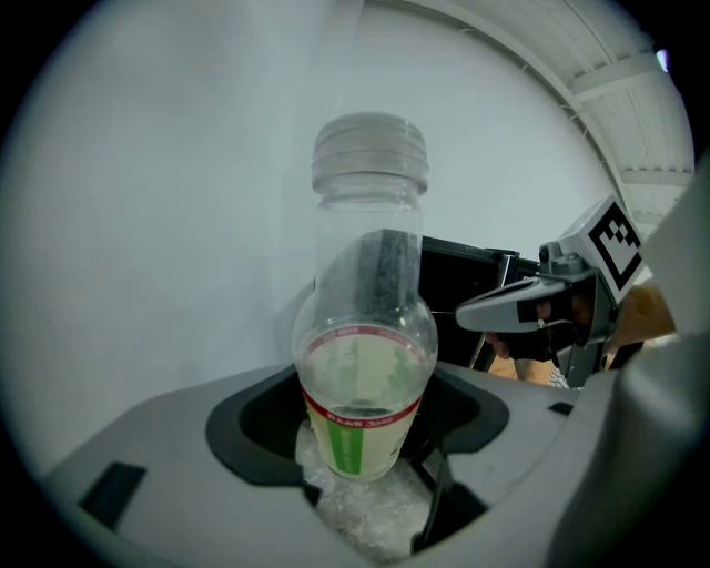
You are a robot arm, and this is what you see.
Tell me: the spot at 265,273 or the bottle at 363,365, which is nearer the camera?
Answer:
the bottle at 363,365
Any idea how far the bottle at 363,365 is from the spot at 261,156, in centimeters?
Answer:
roughly 55.8 cm
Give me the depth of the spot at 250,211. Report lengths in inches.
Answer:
roughly 15.1 in
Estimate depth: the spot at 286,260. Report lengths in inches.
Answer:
roughly 23.5 in
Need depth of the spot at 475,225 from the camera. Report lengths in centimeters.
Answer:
roughly 69.5 cm
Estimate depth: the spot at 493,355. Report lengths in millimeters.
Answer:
roughly 386 mm
